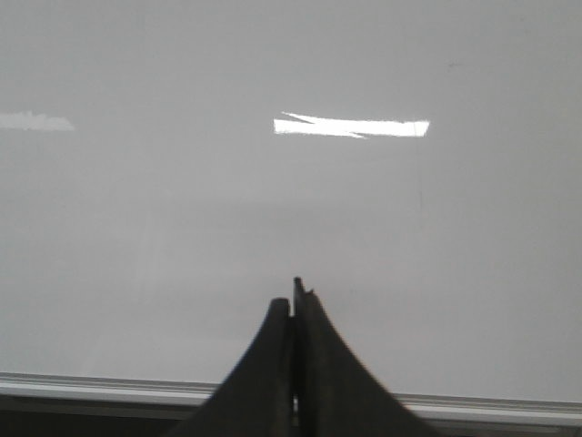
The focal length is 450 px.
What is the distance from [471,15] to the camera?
318 mm

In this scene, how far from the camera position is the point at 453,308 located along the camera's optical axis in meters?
0.337

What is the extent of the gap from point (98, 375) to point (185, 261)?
11.9 centimetres

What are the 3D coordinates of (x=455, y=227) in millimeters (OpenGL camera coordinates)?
(123, -14, -332)

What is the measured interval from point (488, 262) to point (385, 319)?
8.7cm

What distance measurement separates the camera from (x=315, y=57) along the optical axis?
0.328 meters

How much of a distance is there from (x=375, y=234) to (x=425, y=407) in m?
0.134

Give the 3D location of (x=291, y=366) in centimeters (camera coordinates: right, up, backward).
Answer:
(0.1, -3.0, -8.5)

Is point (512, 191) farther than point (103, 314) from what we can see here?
No

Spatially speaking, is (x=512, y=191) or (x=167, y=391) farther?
(x=167, y=391)

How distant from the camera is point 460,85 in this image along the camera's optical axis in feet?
1.061

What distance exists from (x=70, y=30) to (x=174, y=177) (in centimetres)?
13.2

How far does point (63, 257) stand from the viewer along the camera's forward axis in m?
0.356

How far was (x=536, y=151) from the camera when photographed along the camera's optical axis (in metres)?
0.324

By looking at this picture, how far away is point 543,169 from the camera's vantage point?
32.5 centimetres

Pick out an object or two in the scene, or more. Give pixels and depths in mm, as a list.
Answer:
- board (183,228): 347 mm
- rail (92,387): 362 mm

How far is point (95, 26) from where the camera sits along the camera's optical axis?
335 mm
